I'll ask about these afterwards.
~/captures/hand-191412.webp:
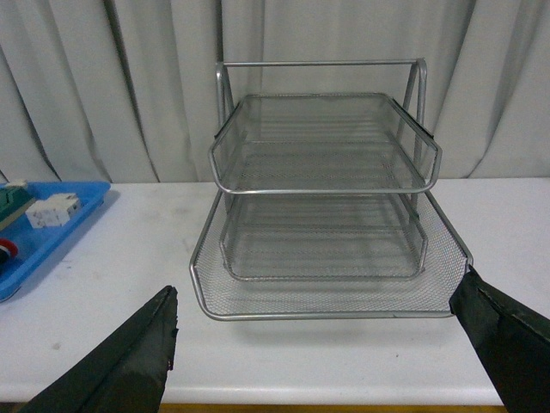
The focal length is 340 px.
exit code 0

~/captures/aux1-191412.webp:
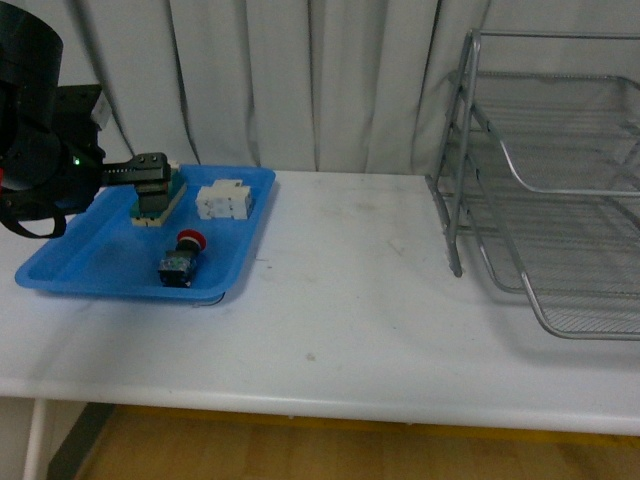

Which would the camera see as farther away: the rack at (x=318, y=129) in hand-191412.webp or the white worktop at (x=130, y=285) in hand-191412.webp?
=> The rack
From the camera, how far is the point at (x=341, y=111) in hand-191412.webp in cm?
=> 63.0 centimetres
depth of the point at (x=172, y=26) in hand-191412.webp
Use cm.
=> 55.0 centimetres
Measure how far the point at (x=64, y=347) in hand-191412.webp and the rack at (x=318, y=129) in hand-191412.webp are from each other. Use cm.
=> 52.0 centimetres
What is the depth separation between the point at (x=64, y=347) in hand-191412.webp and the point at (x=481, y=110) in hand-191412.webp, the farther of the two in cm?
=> 21.6 centimetres
